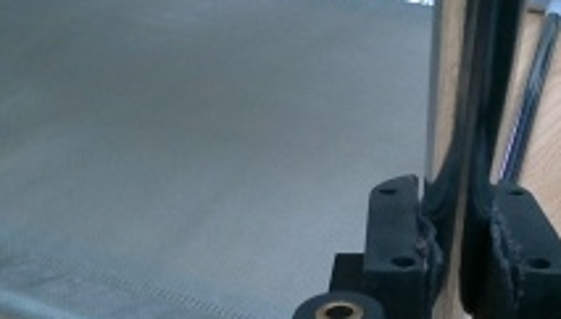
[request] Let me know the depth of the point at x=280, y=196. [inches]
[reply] 9.0 in
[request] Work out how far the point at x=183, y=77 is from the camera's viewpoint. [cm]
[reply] 30.0 cm
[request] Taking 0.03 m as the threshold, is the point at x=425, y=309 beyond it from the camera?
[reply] yes
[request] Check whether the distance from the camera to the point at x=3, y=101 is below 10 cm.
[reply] no
